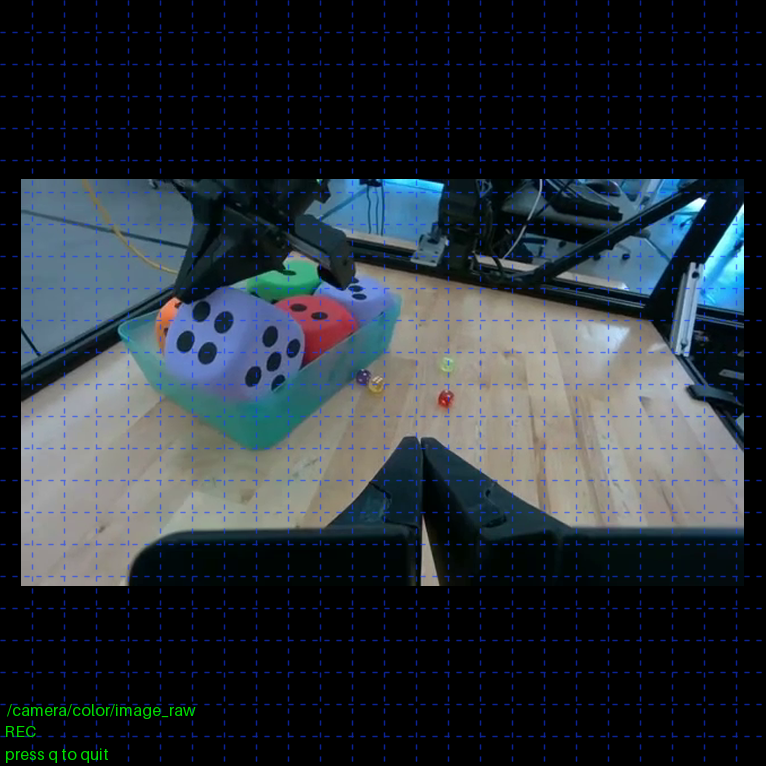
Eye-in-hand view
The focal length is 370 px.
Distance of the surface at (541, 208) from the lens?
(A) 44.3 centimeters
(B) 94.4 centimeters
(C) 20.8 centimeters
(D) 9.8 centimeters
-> (B)
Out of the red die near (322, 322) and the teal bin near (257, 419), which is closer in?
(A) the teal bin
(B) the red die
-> (A)
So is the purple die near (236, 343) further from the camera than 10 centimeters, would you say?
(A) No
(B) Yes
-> (B)
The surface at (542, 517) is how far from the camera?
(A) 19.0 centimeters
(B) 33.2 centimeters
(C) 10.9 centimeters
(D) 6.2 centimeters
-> (D)
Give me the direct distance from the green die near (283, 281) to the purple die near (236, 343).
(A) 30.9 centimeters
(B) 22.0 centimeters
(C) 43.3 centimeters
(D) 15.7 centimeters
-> (D)
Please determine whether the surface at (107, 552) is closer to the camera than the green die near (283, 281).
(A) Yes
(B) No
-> (A)
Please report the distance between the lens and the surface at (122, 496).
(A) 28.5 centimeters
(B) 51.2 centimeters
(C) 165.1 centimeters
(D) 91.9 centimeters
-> (A)
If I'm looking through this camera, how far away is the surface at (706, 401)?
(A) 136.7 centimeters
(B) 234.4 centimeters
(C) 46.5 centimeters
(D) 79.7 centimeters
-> (C)
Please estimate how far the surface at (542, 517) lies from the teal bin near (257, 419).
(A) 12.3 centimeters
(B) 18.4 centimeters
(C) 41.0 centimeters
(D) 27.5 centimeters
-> (D)
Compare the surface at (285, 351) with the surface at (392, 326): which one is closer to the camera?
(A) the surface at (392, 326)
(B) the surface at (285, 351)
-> (B)
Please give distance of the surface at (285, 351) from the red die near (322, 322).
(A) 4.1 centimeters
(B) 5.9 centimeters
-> (B)
